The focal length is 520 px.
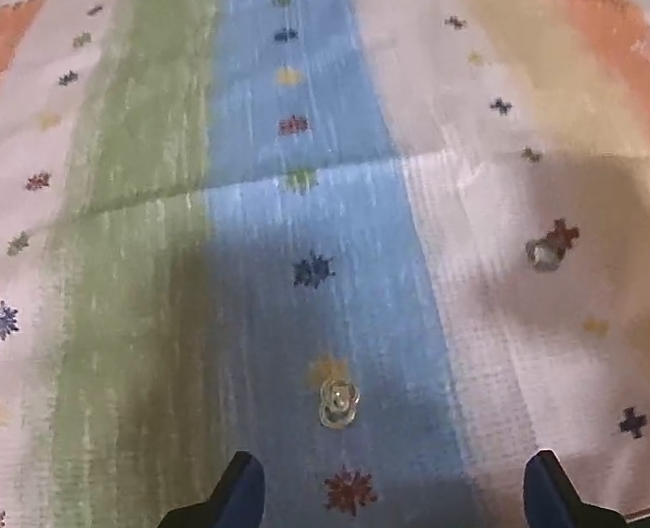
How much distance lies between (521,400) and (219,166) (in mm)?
225

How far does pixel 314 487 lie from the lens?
0.21 m

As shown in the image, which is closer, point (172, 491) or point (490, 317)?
point (172, 491)

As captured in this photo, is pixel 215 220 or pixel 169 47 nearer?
pixel 215 220

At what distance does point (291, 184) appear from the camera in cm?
30.6

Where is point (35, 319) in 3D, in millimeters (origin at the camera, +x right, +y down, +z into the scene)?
(-170, 26, 268)

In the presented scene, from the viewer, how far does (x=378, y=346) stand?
24.8 centimetres

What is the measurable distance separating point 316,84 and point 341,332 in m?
0.20

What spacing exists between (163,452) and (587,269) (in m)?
0.24

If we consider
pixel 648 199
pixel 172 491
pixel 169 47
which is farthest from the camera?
pixel 169 47

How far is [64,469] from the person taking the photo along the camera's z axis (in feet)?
0.71

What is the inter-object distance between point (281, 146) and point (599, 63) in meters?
0.28

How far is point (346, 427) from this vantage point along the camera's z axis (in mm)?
228

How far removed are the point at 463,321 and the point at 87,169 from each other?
0.27m

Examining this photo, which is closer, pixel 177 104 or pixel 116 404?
pixel 116 404

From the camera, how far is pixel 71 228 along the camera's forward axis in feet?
0.99

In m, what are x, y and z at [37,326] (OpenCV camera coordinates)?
(-0.166, 0.030, 0.265)

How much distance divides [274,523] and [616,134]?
0.33 metres

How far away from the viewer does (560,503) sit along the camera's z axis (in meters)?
0.09

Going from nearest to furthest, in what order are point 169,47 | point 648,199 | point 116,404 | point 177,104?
point 116,404 < point 648,199 < point 177,104 < point 169,47

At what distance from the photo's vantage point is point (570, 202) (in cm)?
28.9

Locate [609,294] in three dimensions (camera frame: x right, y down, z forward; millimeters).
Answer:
(156, 13, 255)

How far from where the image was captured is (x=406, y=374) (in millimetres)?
239
